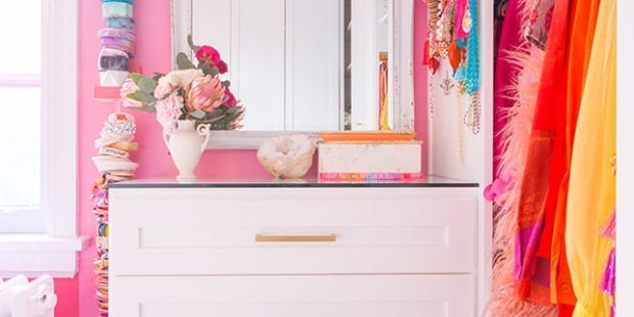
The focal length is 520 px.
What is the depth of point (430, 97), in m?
1.76
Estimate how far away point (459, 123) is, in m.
1.48
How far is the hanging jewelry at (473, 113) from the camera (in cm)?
135.4
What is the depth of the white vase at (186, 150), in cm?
151.2
